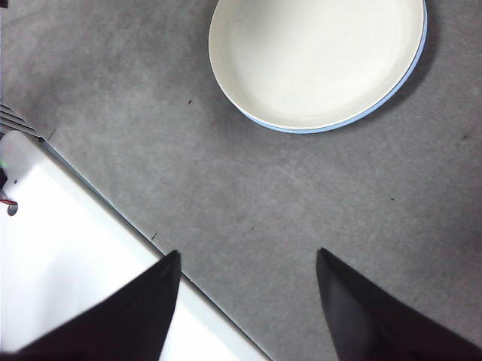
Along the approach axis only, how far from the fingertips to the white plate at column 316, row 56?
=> Something like 10 in.
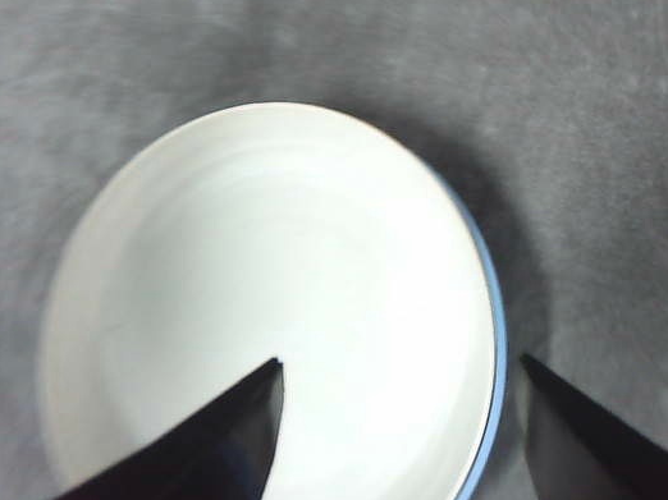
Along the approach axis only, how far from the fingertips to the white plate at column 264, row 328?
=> Something like 5 in.
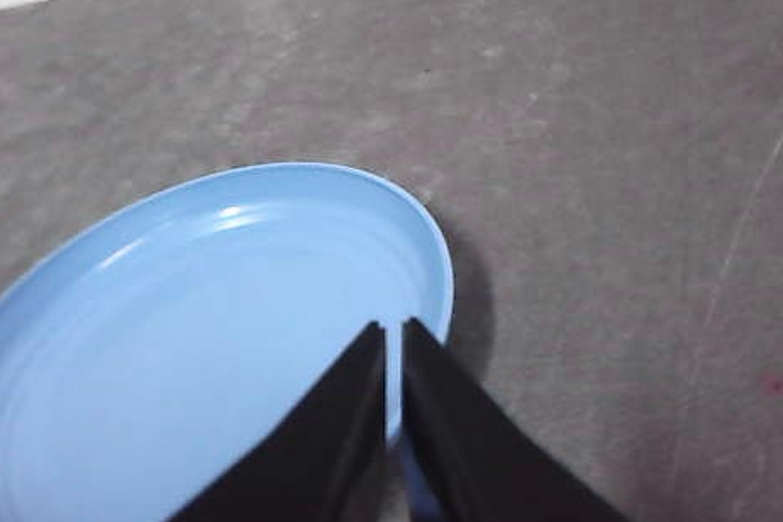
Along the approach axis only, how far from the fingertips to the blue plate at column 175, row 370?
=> Something like 6 in.
